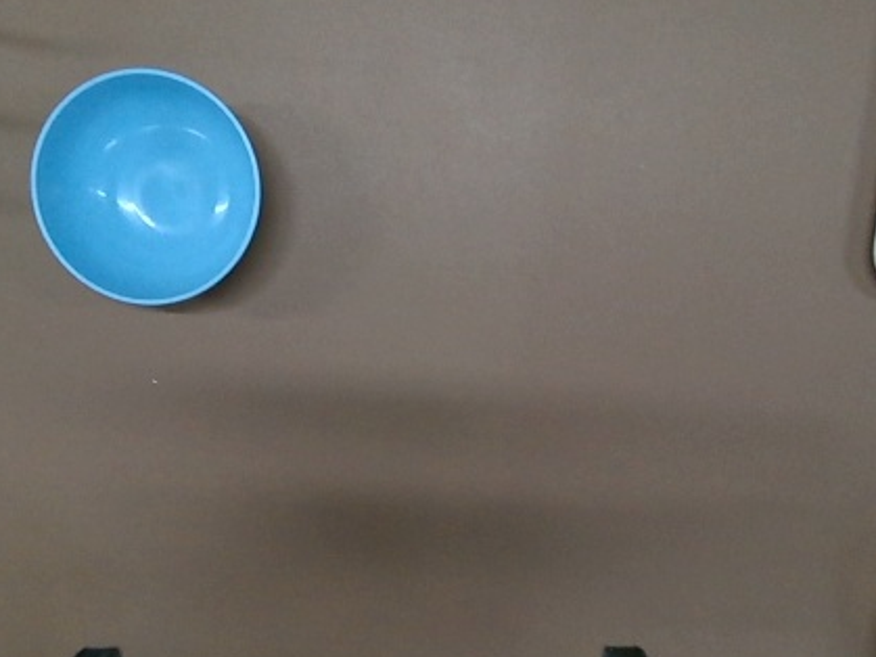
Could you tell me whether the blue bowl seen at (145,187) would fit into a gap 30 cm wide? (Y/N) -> Y
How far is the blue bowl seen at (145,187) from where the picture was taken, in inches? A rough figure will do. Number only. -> 20
